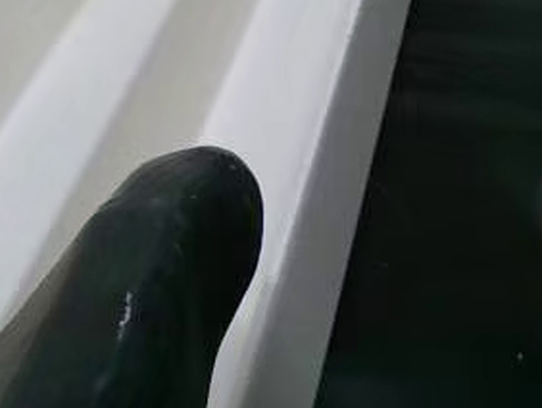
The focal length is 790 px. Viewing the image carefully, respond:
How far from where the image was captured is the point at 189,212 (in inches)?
3.07

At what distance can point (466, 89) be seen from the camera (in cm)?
18.3

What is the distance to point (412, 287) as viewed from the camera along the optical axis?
14.8 cm

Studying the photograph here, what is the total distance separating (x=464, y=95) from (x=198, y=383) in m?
0.131

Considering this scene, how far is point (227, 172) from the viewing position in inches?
3.52

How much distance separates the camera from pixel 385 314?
146 millimetres

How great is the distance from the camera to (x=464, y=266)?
14.8cm

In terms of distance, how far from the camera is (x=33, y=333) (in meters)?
0.065

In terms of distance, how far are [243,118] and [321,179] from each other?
49 millimetres

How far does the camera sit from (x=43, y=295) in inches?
2.72

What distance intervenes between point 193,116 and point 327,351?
7.0 cm

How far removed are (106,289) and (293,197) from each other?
7.3 cm

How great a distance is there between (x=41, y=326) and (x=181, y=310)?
0.038ft

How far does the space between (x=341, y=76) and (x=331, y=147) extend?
0.017m

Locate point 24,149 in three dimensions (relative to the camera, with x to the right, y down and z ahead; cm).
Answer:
(-6.3, -1.4, 20.0)

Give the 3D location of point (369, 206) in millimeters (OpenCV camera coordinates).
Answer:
(22, 0, 165)

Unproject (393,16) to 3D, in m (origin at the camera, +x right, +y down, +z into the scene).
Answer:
(0.031, -0.047, 0.187)

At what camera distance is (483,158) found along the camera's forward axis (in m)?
0.166
